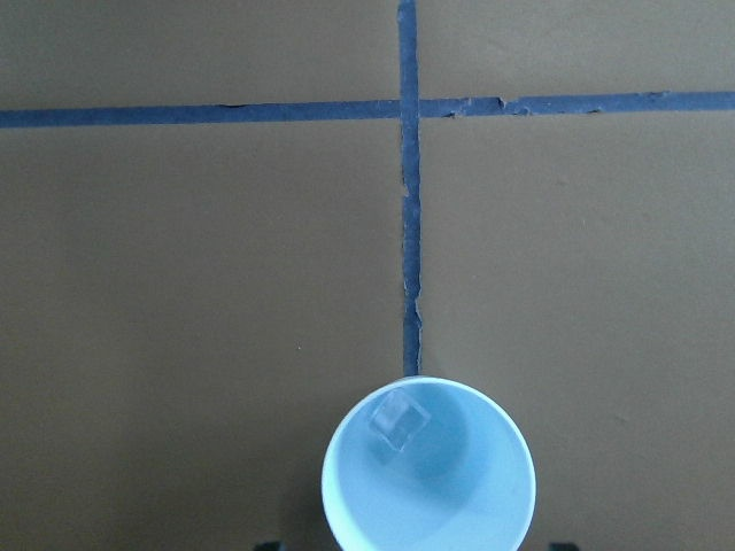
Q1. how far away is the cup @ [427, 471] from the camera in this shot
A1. About 0.267 meters

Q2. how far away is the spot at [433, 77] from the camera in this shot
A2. About 0.283 meters

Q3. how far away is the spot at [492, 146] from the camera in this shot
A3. About 0.280 meters

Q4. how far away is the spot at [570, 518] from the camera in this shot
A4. About 0.270 meters

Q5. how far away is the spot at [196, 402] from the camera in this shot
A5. About 0.280 meters

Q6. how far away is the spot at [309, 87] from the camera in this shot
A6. About 0.286 meters

